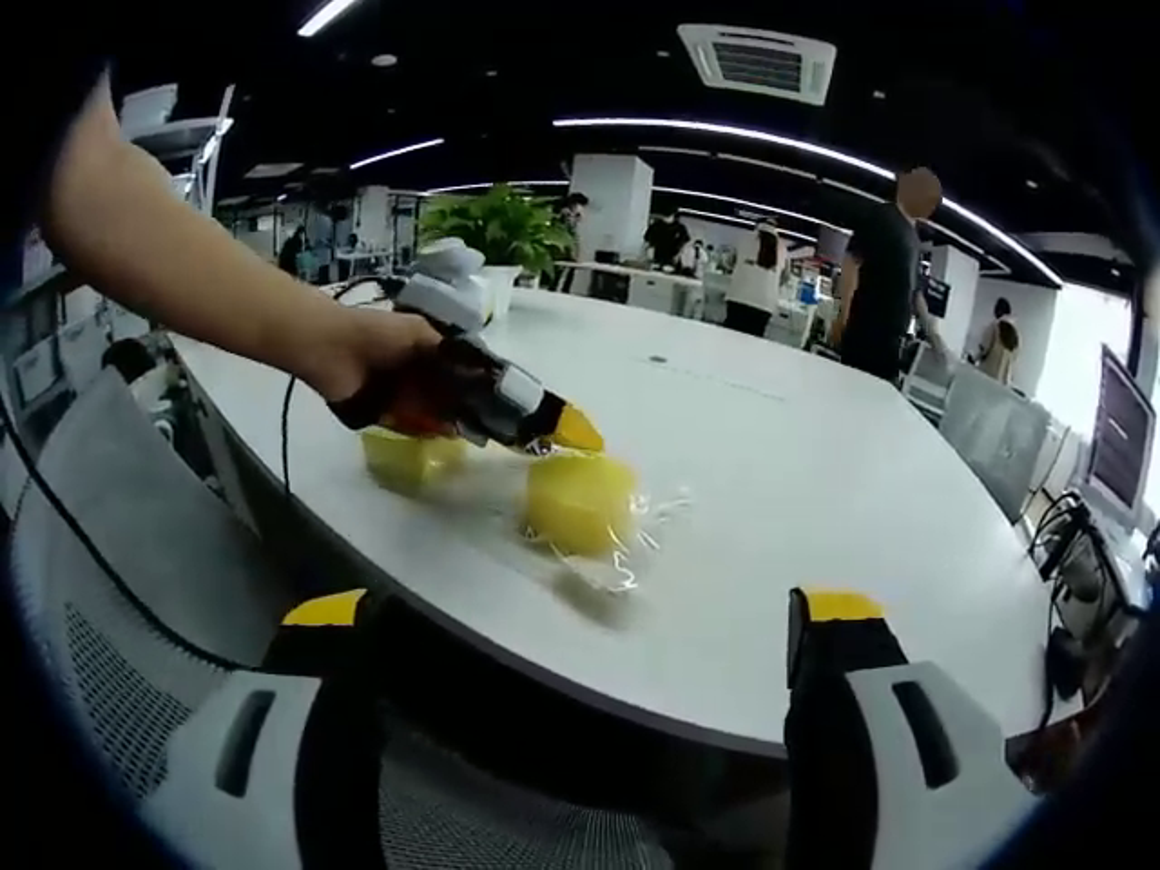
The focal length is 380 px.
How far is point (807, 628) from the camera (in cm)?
7.6
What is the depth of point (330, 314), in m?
0.180
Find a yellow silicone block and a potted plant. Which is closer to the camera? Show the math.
Yellow silicone block: at (577, 493), depth ≈ 25.6 cm
Potted plant: at (513, 227), depth ≈ 75.3 cm
Comparison: 25.6 < 75.3
Closer to the camera: yellow silicone block
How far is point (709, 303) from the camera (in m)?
3.077
